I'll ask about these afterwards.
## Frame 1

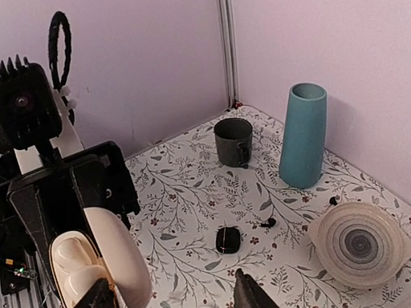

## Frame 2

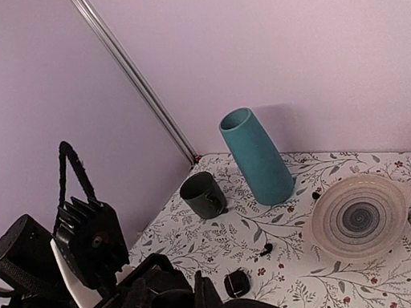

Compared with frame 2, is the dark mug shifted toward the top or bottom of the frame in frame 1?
top
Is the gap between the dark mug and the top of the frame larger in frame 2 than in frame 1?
yes
